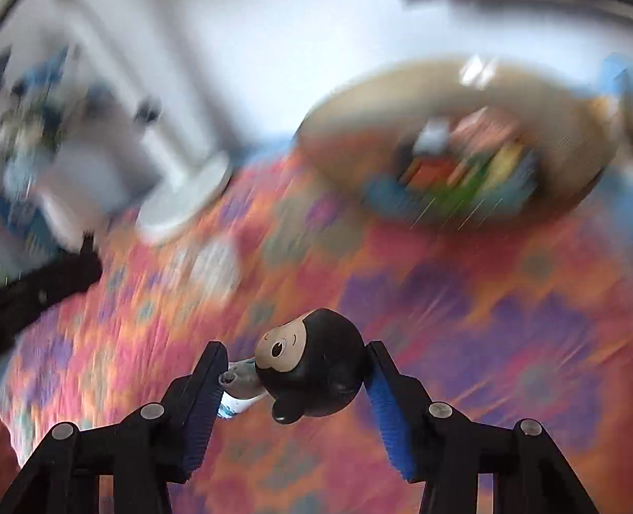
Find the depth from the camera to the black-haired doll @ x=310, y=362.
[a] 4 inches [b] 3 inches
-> a
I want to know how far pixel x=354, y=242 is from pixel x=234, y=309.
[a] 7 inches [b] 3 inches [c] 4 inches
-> c
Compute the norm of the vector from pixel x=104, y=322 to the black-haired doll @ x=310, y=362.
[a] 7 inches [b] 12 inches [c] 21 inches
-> b
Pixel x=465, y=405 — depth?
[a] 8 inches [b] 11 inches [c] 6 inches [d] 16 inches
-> c
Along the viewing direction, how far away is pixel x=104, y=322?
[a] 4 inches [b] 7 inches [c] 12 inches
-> c
